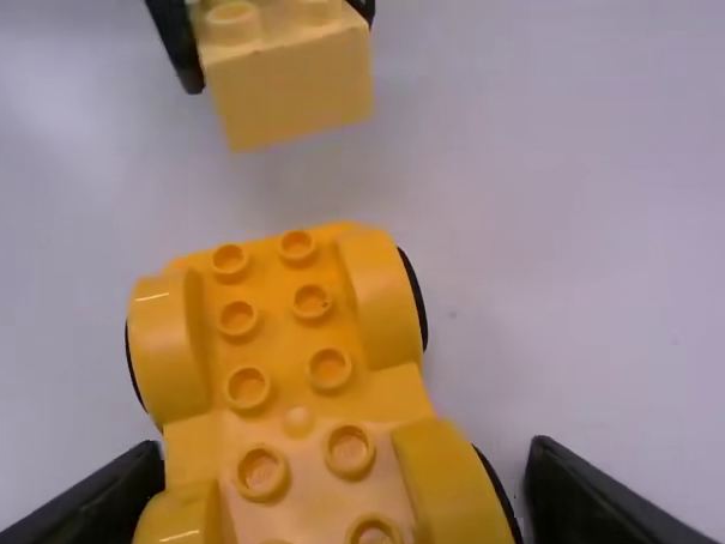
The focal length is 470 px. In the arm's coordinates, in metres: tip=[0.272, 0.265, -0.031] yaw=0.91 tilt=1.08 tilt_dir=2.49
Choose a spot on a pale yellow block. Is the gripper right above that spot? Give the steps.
Pale yellow block: pixel (292, 90)
Going straight down, the gripper lands at: (346, 465)
Offset right in the picture: about -0.008 m
Offset up in the picture: about 0.061 m
Picture right, in the arm's axes = (cos(yaw), sin(yaw)) = (cos(0.91), sin(0.91)) = (0.614, 0.790)
Picture up, in the arm's axes = (-sin(yaw), cos(yaw)) = (-0.790, 0.614)
Move = offset right * picture right + offset up * picture up = -0.008 * (0.614, 0.790) + 0.061 * (-0.790, 0.614) = (-0.053, 0.031) m
Goal = tip + move = (0.272, 0.265) + (-0.053, 0.031) = (0.219, 0.296) m
Distance to move = sqrt((-0.053)^2 + 0.031^2) = 0.061 m
Lined up (within 0.02 m)? 0.061 >= 0.02, so no
